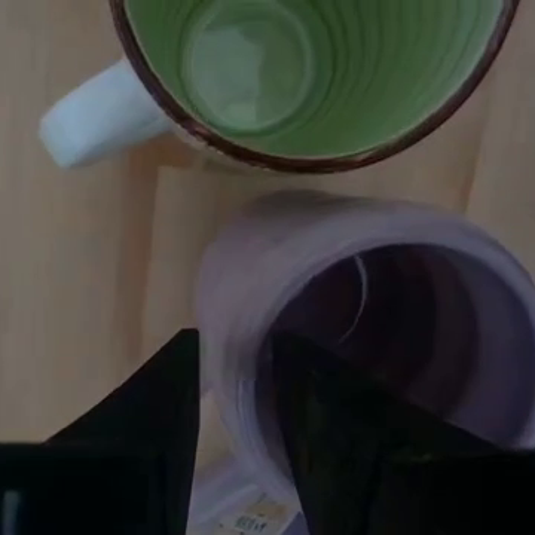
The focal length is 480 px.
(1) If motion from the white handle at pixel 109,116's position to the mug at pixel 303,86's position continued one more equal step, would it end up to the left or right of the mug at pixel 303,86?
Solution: Right
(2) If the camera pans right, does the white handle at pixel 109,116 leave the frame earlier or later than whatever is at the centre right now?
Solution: Earlier
